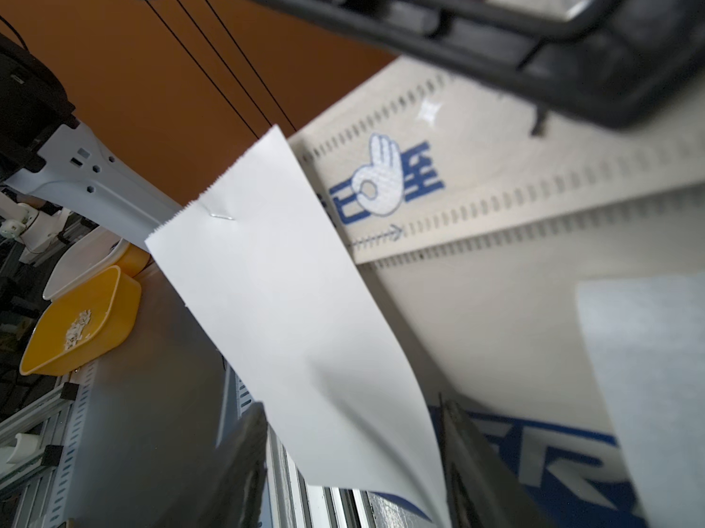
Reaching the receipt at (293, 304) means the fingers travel 1.9 centimetres left, 2.9 centimetres up and 1.4 centimetres forward.
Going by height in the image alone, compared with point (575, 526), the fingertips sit higher.
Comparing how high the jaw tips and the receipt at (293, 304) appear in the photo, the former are lower.
